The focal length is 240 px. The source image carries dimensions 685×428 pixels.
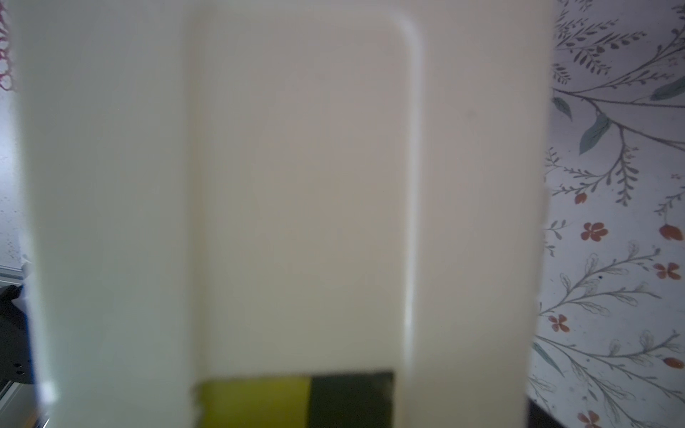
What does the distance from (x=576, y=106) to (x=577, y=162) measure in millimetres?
62

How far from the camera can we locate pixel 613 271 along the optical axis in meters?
0.188

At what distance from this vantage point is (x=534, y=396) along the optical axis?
202mm

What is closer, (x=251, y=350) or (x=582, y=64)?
(x=251, y=350)

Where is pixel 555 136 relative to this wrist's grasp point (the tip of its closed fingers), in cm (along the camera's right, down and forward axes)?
(23.0, -12.4, 16.0)

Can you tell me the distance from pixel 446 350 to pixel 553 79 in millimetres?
362

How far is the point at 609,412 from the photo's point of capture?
168 millimetres

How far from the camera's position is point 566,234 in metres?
0.220

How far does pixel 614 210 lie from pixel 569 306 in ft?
0.272

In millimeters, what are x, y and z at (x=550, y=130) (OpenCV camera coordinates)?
(231, -81, 261)

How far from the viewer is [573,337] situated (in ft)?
0.637

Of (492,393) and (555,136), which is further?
(555,136)

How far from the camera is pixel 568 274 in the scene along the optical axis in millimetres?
210

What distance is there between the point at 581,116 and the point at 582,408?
24.3 cm

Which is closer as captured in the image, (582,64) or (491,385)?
(491,385)

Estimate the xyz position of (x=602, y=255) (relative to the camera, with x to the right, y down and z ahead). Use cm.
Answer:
(21.6, 3.5, 19.6)

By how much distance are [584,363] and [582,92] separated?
0.242 meters

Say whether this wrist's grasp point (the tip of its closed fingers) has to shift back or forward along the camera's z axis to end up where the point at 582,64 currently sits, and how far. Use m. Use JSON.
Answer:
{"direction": "forward", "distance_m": 0.163}

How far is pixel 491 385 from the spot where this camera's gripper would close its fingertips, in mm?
57

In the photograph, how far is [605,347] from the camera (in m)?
0.179

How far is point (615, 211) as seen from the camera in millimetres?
197

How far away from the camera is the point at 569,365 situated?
19.1 cm

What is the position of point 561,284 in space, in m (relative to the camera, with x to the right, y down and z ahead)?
(0.196, 0.061, 0.211)

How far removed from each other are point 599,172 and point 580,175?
13 mm
